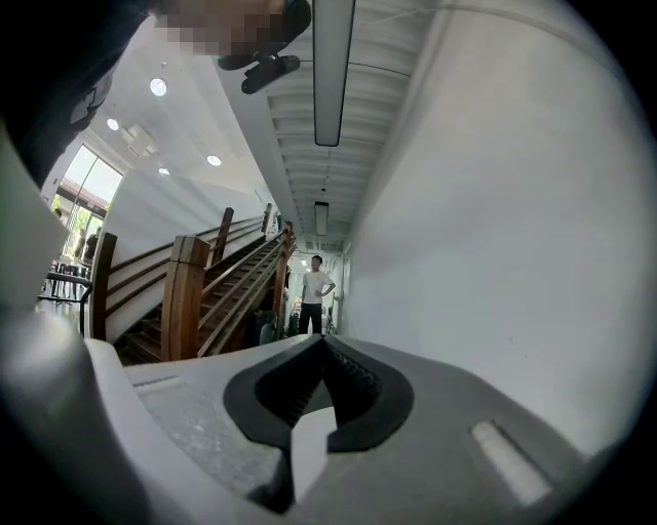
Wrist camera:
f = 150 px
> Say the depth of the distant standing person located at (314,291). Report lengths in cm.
288.1 centimetres
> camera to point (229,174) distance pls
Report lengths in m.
2.626 metres
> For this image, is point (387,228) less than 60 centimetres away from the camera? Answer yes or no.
no
